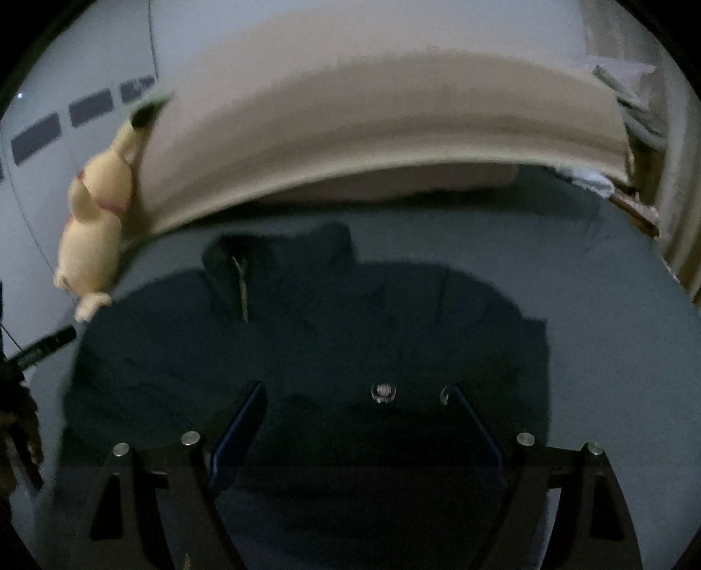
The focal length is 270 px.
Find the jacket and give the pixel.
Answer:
(307, 342)

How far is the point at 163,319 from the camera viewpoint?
0.708ft

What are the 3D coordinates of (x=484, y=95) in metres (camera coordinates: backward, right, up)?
(-0.224, 0.150, 0.248)

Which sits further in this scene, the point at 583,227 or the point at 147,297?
the point at 583,227

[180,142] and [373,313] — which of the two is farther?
[180,142]

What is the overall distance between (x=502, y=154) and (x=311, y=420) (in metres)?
0.353

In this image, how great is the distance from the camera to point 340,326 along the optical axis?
0.203 m

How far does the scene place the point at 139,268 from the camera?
0.340 m

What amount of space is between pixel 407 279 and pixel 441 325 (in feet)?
0.176

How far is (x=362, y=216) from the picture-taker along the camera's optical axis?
35.2cm

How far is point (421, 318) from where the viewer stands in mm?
200

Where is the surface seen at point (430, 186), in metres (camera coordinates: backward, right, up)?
(-0.373, 0.110, 0.178)

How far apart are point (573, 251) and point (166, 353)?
47.1 cm

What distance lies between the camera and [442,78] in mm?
222

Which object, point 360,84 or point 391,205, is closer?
point 360,84

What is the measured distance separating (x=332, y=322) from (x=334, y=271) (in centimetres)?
5.1

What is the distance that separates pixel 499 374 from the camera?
0.520 feet

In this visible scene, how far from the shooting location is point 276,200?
394mm
